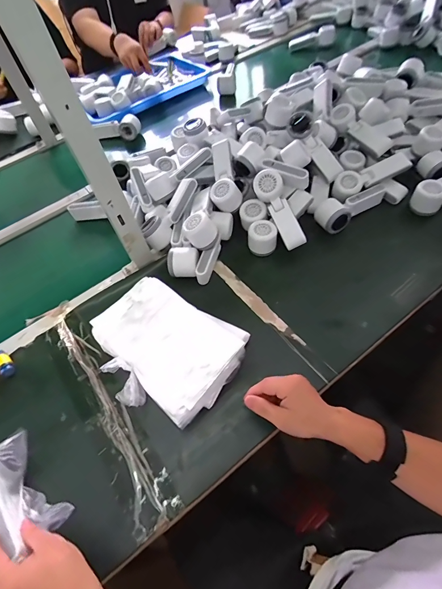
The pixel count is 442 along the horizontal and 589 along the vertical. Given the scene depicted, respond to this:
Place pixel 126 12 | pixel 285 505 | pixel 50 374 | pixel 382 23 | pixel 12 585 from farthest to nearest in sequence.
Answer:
pixel 126 12 > pixel 382 23 > pixel 285 505 > pixel 50 374 > pixel 12 585

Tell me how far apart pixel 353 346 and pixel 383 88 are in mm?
669

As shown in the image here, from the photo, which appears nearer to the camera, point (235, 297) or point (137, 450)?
point (137, 450)

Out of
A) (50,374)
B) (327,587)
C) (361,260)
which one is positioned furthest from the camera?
(361,260)

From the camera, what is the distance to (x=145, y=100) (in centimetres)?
104.0

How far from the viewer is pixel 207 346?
0.520 m

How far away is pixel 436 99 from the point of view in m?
0.761

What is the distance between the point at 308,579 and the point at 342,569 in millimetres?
57

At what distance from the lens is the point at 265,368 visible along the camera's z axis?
537mm

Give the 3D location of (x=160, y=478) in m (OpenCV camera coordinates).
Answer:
(-0.087, 0.263, 0.458)

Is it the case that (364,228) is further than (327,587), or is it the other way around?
(364,228)

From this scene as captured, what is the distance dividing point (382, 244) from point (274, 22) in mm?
1194

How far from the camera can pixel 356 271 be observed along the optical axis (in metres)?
0.676

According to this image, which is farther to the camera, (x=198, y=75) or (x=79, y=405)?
(x=198, y=75)

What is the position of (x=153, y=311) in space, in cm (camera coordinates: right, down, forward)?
(-11.8, 2.9, 55.5)

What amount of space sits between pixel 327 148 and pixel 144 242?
451 millimetres

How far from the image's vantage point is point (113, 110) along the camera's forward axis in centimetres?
105.8

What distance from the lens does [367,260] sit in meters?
0.659

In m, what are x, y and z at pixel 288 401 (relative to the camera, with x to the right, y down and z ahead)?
(0.094, 0.148, 0.444)

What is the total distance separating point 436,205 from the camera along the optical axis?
0.658m

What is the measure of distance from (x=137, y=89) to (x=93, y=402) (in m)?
1.055

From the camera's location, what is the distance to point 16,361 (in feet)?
1.931

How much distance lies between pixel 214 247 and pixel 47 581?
524 mm
